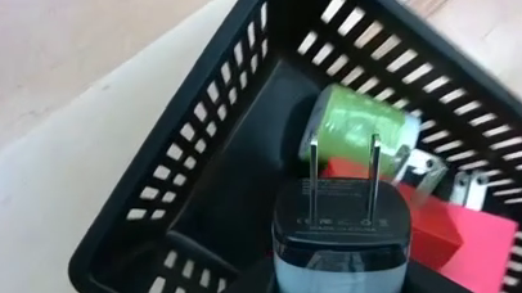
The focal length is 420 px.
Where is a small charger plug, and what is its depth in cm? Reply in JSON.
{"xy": [341, 228], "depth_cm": 8.6}
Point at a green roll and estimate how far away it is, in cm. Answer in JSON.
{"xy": [350, 116], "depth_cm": 14.0}
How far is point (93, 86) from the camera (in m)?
0.150
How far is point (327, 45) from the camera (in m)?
0.145
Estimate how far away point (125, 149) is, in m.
0.154
